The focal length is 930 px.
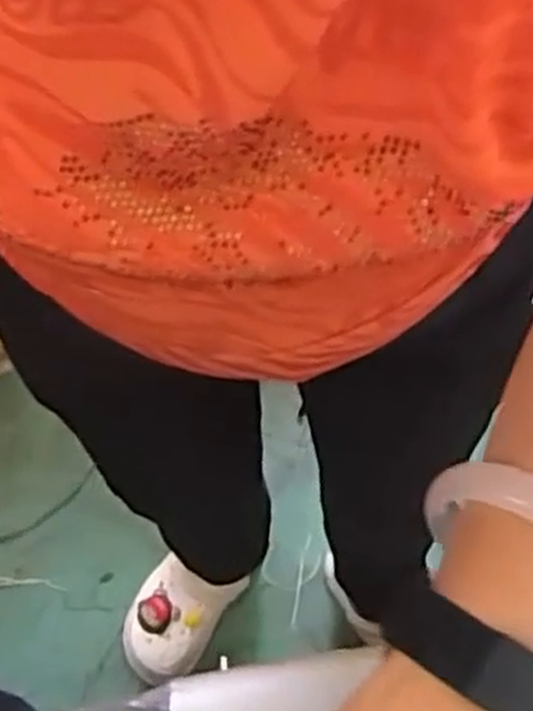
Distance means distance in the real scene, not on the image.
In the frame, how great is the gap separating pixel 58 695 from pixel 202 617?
0.674 feet

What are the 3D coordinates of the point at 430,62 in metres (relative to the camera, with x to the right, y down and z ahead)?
(0.040, -0.072, 0.235)

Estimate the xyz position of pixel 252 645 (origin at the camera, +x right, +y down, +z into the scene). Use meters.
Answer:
(-0.017, 0.352, 1.112)

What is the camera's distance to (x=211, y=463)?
890 mm

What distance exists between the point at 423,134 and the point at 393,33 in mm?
29

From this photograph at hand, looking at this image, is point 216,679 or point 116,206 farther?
point 216,679

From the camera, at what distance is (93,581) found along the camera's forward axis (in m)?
1.158

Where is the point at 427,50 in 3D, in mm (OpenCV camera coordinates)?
(39, -74, 232)

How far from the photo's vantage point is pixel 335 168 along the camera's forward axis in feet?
0.869

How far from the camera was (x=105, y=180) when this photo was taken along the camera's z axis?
0.270 meters

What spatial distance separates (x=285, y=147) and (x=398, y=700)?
0.168 metres

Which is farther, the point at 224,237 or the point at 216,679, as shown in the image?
the point at 216,679

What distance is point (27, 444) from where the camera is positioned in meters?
1.219

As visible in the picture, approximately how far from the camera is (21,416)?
1.241 metres

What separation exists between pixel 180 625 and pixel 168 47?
91.9cm

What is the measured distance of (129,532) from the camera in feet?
3.866

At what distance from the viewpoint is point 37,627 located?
3.706 feet

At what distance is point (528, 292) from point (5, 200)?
0.345 meters

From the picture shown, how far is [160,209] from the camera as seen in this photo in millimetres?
276

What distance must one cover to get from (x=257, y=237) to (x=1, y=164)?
0.076m
